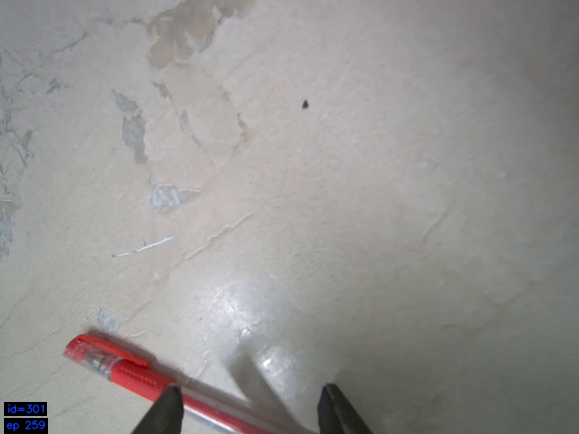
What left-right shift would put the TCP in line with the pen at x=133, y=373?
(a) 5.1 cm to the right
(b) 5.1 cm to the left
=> b
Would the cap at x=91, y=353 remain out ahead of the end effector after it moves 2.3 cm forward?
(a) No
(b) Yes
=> b
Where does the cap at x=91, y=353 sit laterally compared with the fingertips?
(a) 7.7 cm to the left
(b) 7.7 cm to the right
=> a
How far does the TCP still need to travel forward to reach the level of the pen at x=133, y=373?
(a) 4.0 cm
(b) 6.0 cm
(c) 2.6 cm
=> c
